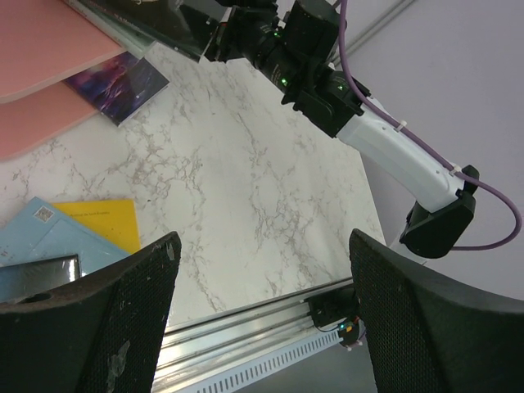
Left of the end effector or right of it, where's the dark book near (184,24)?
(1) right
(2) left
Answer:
(2)
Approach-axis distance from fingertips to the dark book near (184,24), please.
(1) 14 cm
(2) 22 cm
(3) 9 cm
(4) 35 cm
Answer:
(4)
